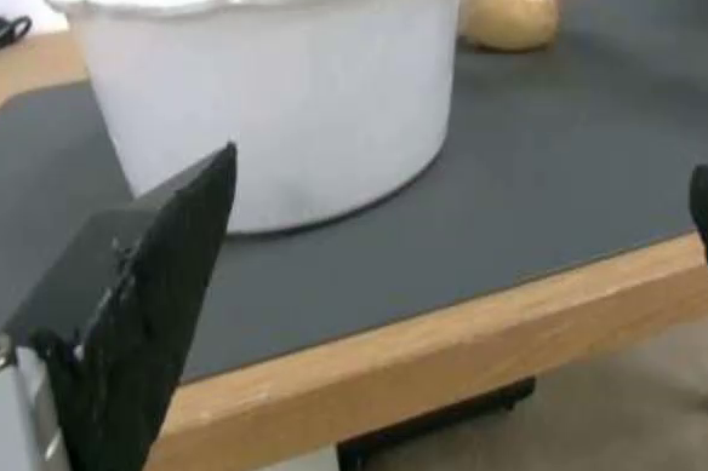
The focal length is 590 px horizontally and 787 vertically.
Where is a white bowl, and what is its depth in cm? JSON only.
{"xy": [296, 42], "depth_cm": 26.4}
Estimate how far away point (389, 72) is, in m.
0.298
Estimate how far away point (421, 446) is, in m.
1.264
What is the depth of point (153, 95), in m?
0.273
